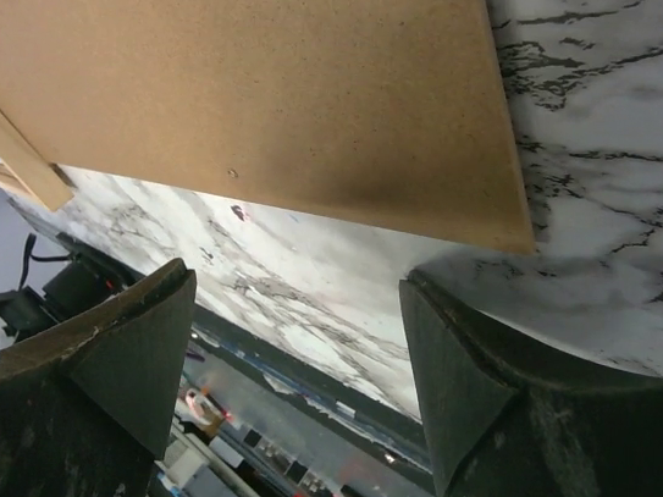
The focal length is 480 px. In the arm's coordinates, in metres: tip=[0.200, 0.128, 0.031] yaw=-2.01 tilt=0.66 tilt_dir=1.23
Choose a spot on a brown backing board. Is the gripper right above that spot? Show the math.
Brown backing board: pixel (282, 62)
Where the gripper would land: (337, 232)
Error right in the picture ~ -0.016 m
Error up in the picture ~ 0.061 m
Picture right, in the arm's axes = (cos(yaw), sin(yaw)) = (cos(-2.01), sin(-2.01)) = (-0.425, -0.905)
Picture up, in the arm's axes = (-sin(yaw), cos(yaw)) = (0.905, -0.425)
Move = error right * picture right + error up * picture up = -0.016 * (-0.425, -0.905) + 0.061 * (0.905, -0.425) = (0.062, -0.011) m
Target = tip + move = (0.200, 0.128) + (0.062, -0.011) = (0.262, 0.117) m
Distance to move = sqrt(0.062**2 + (-0.011)**2) = 0.063 m
Lined up (within 0.02 m)? 0.063 >= 0.02, so no
